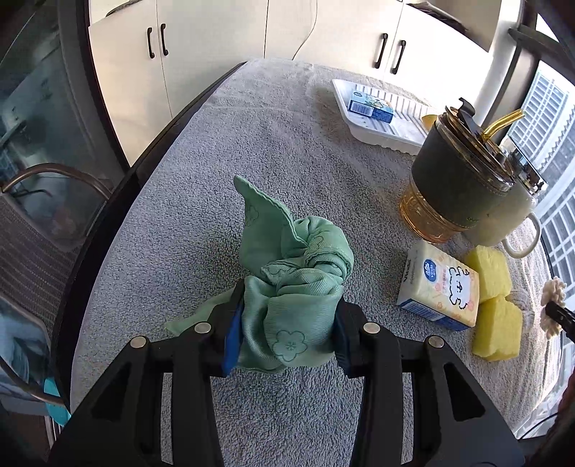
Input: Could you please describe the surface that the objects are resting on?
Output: They are resting on a grey, textured surface that looks like it is covered in fabric.
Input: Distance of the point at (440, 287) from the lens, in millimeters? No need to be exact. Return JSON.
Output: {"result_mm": 128}
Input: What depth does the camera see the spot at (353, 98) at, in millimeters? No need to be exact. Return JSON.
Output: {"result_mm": 290}
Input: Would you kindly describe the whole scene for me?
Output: A black gripper reaches in from the bottom of the view towards a bundled, pale green cloth with a floral pattern. To the right are a small printed box, yellow blocks that look like sponges, and dark and light cup-like containers, with a white tray holding a small blue and white box farther back. White cabinet doors with dark handles stand behind, and part of a chair is visible on the left.
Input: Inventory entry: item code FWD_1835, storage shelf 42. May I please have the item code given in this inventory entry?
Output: The item code in the entry is FWD_1835.
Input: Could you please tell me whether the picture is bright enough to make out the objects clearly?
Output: Yes, the scene is well lit and the objects can be made out clearly.
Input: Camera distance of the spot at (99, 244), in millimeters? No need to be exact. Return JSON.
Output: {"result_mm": 152}
